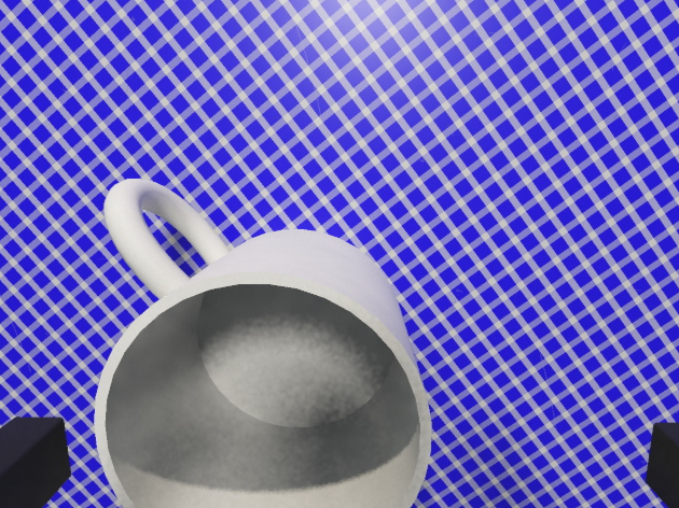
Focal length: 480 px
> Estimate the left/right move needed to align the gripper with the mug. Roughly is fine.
left: 4 cm
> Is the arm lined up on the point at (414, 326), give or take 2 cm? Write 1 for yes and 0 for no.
0
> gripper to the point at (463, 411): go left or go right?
right
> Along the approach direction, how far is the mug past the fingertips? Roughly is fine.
12 cm
